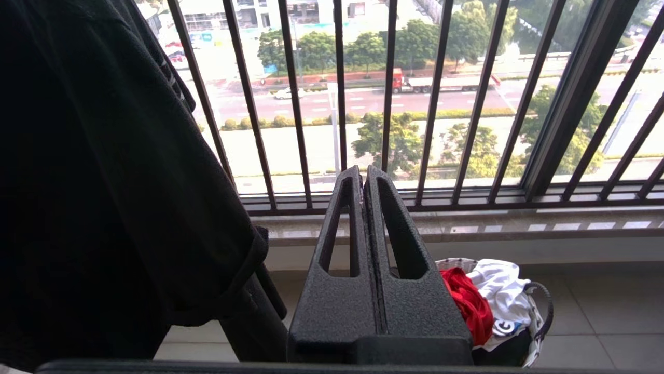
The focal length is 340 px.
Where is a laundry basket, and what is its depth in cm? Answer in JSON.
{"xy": [451, 262], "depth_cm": 97.1}
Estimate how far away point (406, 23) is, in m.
0.787
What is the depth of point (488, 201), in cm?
114.1
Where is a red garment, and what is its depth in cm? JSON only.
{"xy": [467, 301], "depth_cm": 78.6}
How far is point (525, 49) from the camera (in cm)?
83.1
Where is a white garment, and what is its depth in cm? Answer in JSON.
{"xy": [500, 282], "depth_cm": 88.9}
